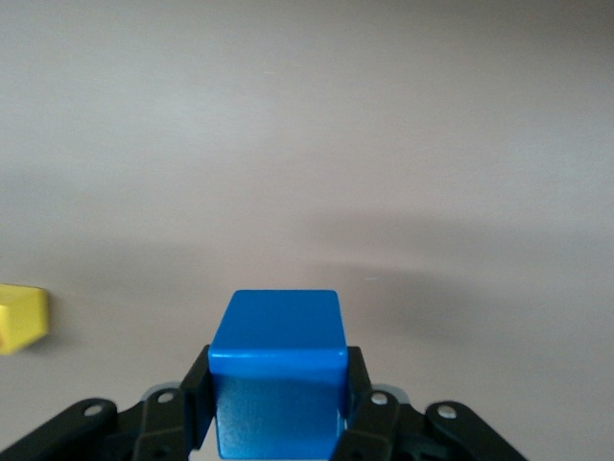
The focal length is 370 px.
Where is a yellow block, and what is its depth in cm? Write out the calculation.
Pixel: (21, 318)
Edge pixels: (25, 286), (25, 348)
Span in pixels = 348 - 286 = 62 px
True span ~ 6.0 cm
Distance from the camera = focal length * true span / span in pixels = 370 * 6.0 / 62 = 35.8 cm
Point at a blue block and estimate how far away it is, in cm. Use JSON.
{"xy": [278, 370], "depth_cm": 13.8}
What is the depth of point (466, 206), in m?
0.344
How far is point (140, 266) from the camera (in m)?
0.369
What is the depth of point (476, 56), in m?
0.321
